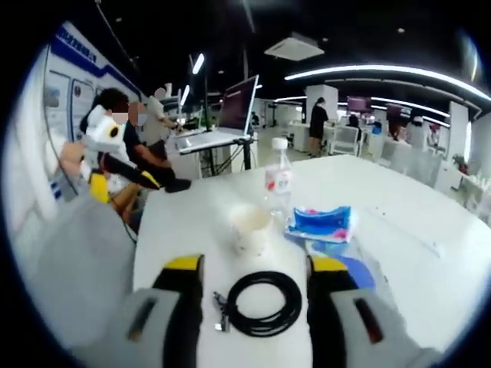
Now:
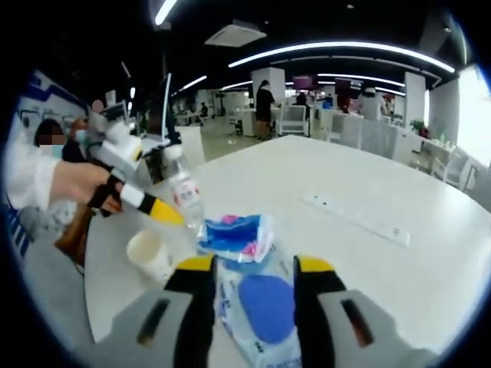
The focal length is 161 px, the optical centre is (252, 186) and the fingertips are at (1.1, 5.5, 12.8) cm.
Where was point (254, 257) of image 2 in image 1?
[345, 238]
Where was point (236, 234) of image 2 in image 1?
[324, 222]
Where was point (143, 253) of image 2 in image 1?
[252, 220]
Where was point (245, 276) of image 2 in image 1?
[330, 256]
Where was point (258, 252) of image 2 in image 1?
[348, 235]
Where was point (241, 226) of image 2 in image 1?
[332, 215]
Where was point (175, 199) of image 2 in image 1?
[269, 185]
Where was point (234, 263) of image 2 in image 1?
[322, 244]
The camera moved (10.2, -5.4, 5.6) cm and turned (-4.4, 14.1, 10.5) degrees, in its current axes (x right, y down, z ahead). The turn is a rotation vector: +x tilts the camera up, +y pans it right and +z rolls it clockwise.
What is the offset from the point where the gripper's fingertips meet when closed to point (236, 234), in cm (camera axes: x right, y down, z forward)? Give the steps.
Match in image 1: (324, 222)
Lens distortion: too large to triangulate
Estimated depth ~ 25.4 cm
Right of the camera ~ -2.6 cm
Down from the camera ~ 8.0 cm
From the fingertips = (right, down, depth) - fingertips = (-2.6, 8.0, 25.4) - (1.1, 5.5, 12.8) = (-3.7, 2.5, 12.6) cm
Between the fingers? no
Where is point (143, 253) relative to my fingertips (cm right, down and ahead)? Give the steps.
Match in image 1: (252, 220)
Lens distortion: too large to triangulate
Estimated depth ~ 18.1 cm
Right of the camera ~ -16.0 cm
Down from the camera ~ 9.9 cm
From the fingertips = (right, down, depth) - fingertips = (-16.0, 9.9, 18.1) - (1.1, 5.5, 12.8) = (-17.1, 4.4, 5.3) cm
Between the fingers? no
